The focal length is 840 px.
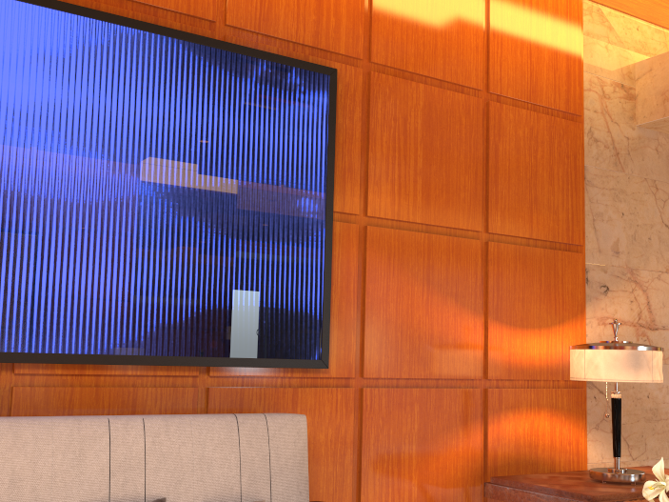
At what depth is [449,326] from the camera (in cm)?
441

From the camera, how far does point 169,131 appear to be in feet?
12.0

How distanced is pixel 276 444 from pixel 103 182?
1290 millimetres

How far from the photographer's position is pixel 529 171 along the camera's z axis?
4.82 meters

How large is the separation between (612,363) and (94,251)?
242cm

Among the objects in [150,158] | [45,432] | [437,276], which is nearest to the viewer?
[45,432]

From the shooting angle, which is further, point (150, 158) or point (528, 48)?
point (528, 48)

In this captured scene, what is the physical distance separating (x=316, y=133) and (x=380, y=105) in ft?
1.51

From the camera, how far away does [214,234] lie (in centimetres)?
372

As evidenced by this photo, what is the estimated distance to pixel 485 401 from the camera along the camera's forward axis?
177 inches

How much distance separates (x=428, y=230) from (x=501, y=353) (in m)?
0.80

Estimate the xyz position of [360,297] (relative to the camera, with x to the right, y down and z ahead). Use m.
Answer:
(0.13, 0.23, 4.16)

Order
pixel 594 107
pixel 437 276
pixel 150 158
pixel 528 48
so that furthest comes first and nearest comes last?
pixel 594 107, pixel 528 48, pixel 437 276, pixel 150 158

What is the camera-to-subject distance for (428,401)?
4.29 m

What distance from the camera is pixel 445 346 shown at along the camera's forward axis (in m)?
4.38

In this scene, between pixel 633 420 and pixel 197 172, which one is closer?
pixel 197 172

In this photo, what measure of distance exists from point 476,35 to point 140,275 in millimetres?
2380

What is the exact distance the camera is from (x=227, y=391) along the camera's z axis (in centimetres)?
373

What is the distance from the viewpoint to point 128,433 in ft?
10.6

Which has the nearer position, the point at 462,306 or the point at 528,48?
the point at 462,306

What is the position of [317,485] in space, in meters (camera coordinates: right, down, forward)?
(-0.08, 1.09, 3.91)

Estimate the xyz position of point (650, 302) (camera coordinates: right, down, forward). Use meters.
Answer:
(2.03, 0.33, 5.33)

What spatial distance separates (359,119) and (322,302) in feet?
3.15
